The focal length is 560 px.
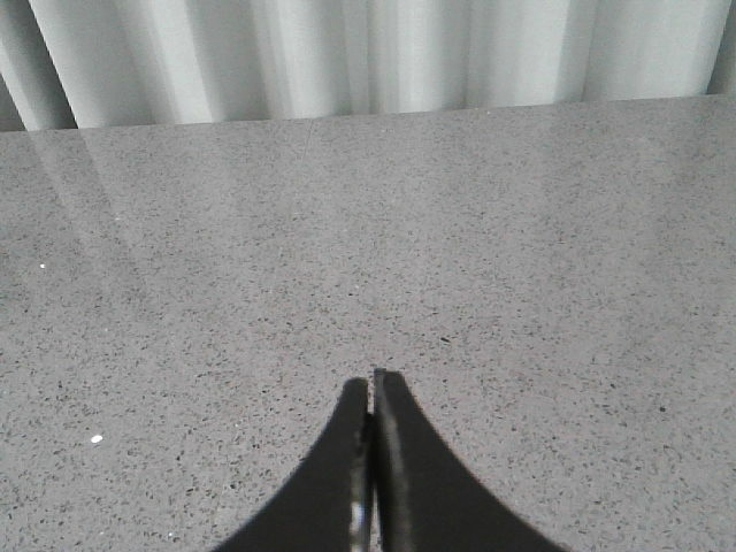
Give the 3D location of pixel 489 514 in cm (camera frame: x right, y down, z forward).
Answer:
(1.5, 3.0, 6.7)

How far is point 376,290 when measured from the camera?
0.406 meters

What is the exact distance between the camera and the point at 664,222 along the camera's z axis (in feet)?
1.479

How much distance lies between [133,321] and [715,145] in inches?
21.18

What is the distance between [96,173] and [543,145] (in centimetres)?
44.7

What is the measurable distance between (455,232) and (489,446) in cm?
19.6

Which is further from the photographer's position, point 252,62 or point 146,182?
point 252,62

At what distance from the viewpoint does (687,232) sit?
0.438 m

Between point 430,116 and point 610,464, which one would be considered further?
point 430,116

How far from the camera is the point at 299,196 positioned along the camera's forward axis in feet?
1.690

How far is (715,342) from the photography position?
350 mm

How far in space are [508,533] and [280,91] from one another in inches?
25.67

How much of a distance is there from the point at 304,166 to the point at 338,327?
0.762 ft

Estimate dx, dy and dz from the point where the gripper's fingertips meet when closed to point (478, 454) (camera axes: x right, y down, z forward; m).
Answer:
(0.057, 0.069, 0.182)

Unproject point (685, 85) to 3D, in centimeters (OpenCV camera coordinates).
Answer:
(35.6, -19.6, 63.3)

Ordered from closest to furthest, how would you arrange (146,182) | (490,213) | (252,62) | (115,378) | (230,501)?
(230,501)
(115,378)
(490,213)
(146,182)
(252,62)

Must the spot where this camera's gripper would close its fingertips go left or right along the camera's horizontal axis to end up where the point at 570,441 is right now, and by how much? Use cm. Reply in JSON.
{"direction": "right", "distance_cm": 10.6}

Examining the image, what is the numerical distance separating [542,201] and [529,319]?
148 mm

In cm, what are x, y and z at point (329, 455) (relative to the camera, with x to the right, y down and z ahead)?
(-0.5, 2.8, 8.3)

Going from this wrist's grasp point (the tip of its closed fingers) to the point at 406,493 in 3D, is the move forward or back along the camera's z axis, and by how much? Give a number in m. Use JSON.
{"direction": "back", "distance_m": 0.044}

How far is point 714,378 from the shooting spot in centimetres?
32.8

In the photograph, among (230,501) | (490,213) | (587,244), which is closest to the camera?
(230,501)

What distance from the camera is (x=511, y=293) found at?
1.297 feet

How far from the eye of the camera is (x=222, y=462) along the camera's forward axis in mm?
304

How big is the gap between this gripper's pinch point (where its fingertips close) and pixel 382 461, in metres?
0.027

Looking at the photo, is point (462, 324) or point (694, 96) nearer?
point (462, 324)

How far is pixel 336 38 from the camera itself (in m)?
0.613
